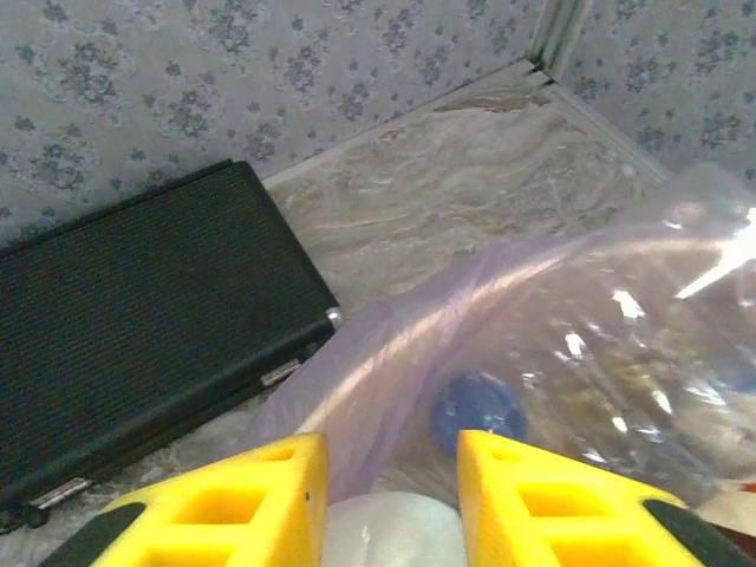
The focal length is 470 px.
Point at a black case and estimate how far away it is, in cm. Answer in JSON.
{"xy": [156, 312], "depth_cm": 36.0}
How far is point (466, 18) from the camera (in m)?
0.528
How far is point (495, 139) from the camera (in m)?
0.552
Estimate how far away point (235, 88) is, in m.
0.421
